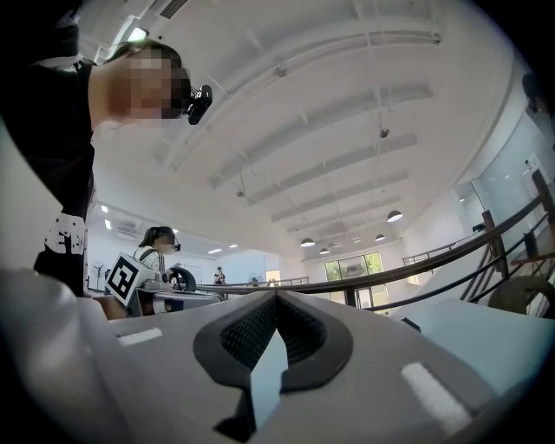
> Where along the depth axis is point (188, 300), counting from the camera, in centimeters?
15.3
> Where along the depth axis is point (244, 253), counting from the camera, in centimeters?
628.4
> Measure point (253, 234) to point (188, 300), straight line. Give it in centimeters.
519.8
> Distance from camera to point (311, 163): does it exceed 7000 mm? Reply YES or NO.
NO
